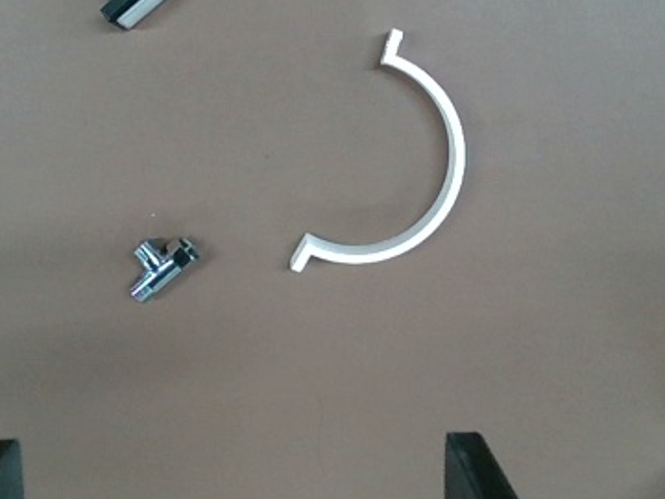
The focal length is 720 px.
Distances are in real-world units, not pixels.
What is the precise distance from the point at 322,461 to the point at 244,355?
0.360ft

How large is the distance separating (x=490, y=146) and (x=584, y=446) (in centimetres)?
25.8

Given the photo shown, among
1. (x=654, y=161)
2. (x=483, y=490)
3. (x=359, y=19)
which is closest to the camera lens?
(x=483, y=490)

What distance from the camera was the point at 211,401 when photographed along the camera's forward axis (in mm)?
587

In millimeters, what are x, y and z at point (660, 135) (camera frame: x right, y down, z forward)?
(249, -87, 555)

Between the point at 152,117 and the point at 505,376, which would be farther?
the point at 505,376

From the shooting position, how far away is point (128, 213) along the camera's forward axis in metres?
0.549

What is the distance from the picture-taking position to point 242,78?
53.0 cm

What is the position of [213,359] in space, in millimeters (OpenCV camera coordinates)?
(-96, 87, 579)

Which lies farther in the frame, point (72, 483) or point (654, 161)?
point (72, 483)

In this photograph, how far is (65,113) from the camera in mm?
529

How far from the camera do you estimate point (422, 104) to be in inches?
21.29

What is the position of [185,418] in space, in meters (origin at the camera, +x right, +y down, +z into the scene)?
(-0.120, 0.137, 0.590)

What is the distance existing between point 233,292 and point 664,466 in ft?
1.242

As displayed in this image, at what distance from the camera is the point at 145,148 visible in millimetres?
538

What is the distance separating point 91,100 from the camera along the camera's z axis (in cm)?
52.8

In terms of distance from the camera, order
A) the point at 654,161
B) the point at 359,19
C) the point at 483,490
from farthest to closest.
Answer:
the point at 654,161
the point at 359,19
the point at 483,490

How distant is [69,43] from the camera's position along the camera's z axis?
51.7 centimetres

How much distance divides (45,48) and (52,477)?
350 millimetres

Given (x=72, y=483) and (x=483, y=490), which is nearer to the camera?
(x=483, y=490)

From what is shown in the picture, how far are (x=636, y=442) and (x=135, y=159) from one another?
1.514ft

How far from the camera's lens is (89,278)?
1.835 feet

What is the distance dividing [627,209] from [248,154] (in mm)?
296
